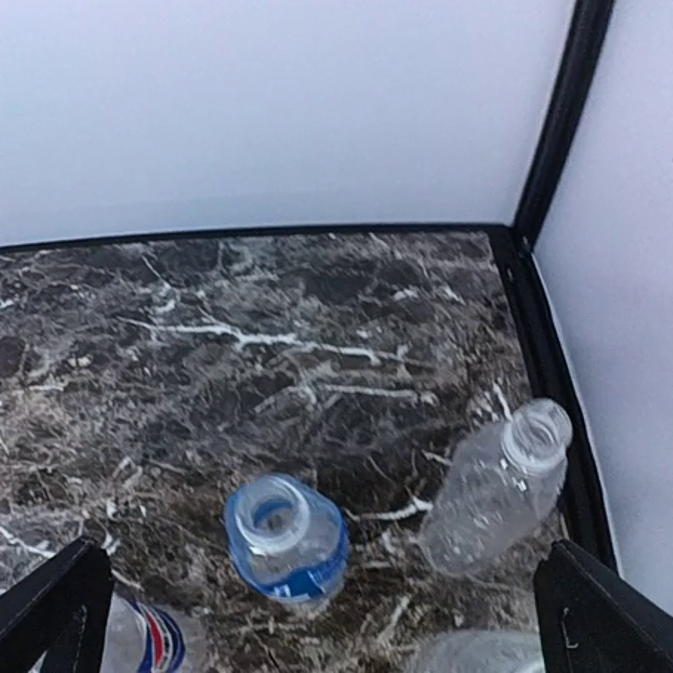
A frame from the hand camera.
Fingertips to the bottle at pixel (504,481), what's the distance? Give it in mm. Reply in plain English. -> The straight-line distance between the gripper tips and the bottle at pixel (504,481) is 172 mm.
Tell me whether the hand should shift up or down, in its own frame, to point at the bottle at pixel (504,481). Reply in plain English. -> For pointing at the bottle at pixel (504,481), the required vertical shift in the gripper frame is down.
